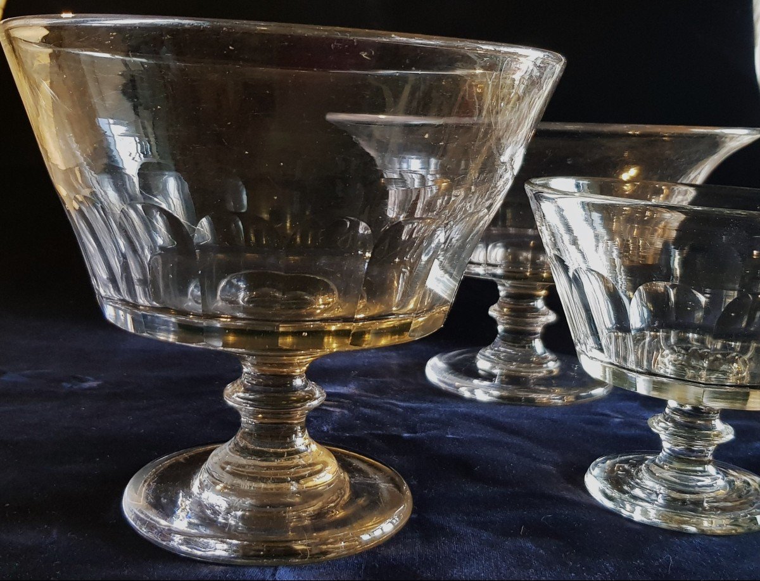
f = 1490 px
closer to camera: the glass stem at pixel (272, 446) or the spot at (363, 60)? Format: JSON
Answer:
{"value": "spot at (363, 60)"}
What is the Euclidean distance between the spot at (225, 272) and the spot at (712, 249) in cm? Roughly is fine. Format: JSON
Answer:
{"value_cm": 20}
Determine the distance from the glass stem at pixel (272, 446) to the circular glass foot at pixel (265, 524). In cm, please. Roughly is fine. Format: JSON
Answer:
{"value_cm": 4}
The spot at (618, 341) nearer to the lens than the spot at (225, 272)? Format: JSON
Answer:
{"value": false}
Camera-to-circular glass foot at pixel (265, 524) range in cm? Roughly is fine. Format: JSON
Answer:
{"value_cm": 58}
I'd like the distance from the camera to the spot at (712, 249). In cm, please. Roughly is fine. Format: JSON
Answer:
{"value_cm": 60}
